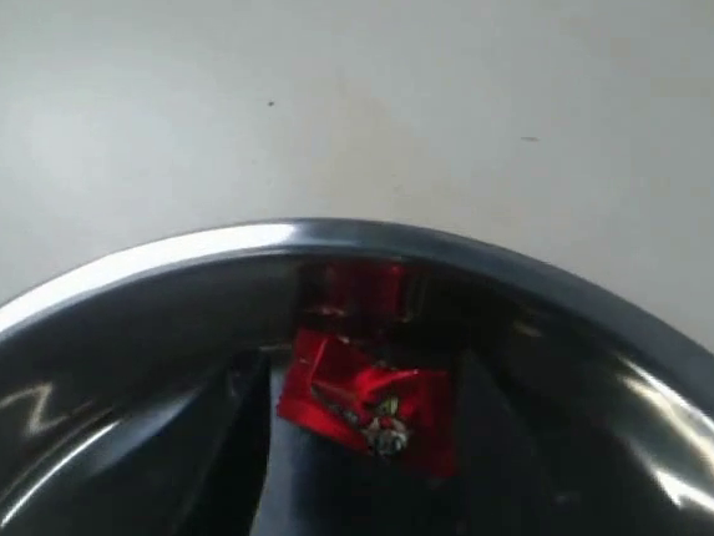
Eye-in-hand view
**What distance is the point at x=85, y=495 from the camera at? Answer in mm. Leave out the unit.**
71

**closer one? the point at x=491, y=264 / the point at x=590, y=28**
point at x=491, y=264

**How far is the point at x=304, y=21 from me, looking through this camera? Answer in mm. Leave out the unit.**
189

**Find the depth of the point at x=590, y=497. Answer in mm. Leave out the unit.**
73

